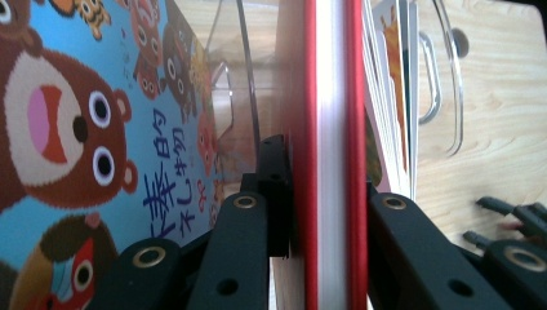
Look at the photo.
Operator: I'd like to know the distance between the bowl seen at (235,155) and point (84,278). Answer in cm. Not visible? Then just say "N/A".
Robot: N/A
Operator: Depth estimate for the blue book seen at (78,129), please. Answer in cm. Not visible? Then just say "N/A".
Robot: Roughly 8.0 cm.
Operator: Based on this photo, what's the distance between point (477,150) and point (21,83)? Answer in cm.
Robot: 53.6 cm or so.
